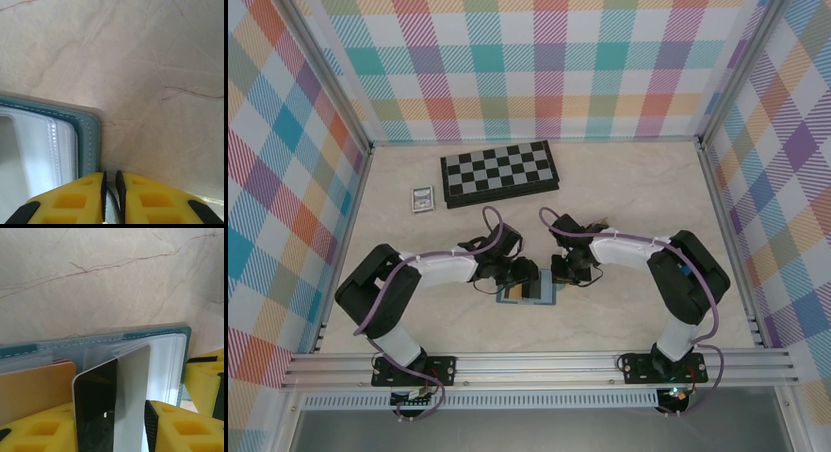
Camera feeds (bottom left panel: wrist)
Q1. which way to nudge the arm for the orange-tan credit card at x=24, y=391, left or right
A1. Left, as far as I can tell.

